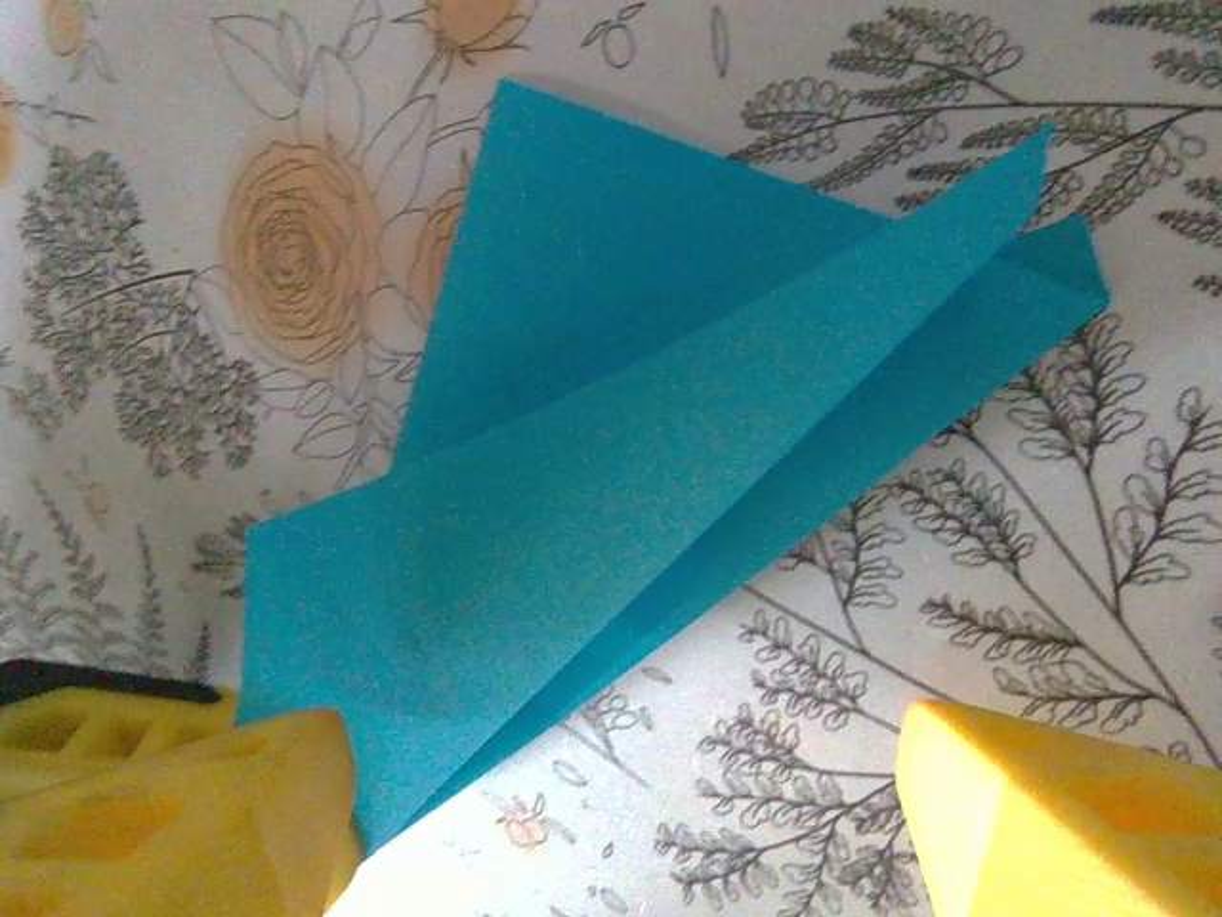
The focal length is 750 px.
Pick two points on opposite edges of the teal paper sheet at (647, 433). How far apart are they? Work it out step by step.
Real size ≈ 7.0 cm
Opposite edges: (468, 198), (753, 571)
Size in pixels = √((753 - 468)² + (571 - 198)²) = 469 px
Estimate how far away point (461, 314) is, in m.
0.118
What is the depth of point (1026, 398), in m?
0.087
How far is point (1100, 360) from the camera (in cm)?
8.3
